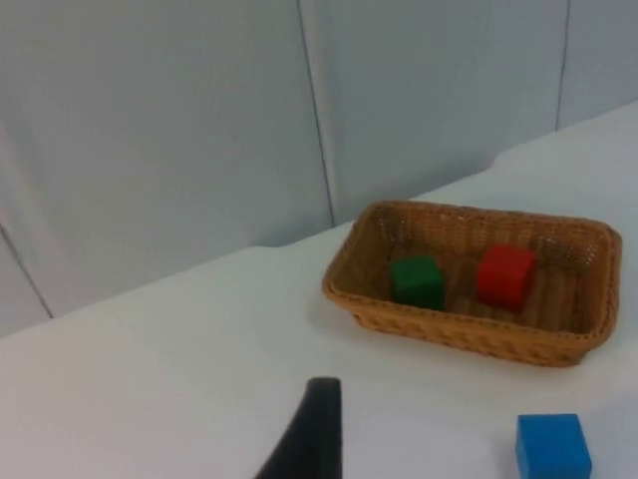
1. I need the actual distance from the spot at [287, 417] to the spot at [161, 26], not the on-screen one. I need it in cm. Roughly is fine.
I'd say 43 centimeters.
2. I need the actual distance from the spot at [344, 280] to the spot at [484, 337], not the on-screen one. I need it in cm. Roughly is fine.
I'd say 17 centimeters.
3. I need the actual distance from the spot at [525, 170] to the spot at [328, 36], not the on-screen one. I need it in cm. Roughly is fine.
I'd say 37 centimeters.
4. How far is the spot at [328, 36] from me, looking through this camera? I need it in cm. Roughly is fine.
73 centimeters or so.
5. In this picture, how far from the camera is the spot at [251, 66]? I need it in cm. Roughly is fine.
The camera is 71 centimeters from the spot at [251, 66].
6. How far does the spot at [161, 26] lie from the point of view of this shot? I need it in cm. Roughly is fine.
Looks like 65 centimeters.
